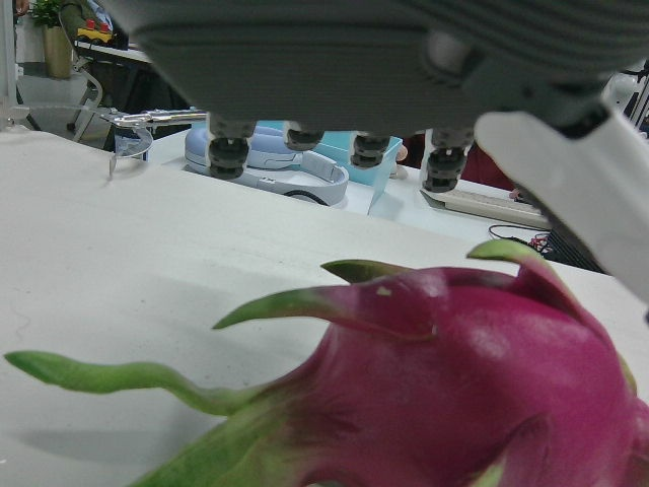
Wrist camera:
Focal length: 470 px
please estimate depth for point <496, 424>
Use centimeters. Answer in JSON. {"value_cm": 13.4}
Point <617, 144> further away than point <58, 348>? Answer in JSON. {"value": false}
Estimate the distance from the camera to point <173, 120>. Use centimeters. Answer in JSON. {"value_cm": 60.8}
I'd like the distance from the camera to point <38, 228>. Use centimeters. Answer in JSON. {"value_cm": 33.7}
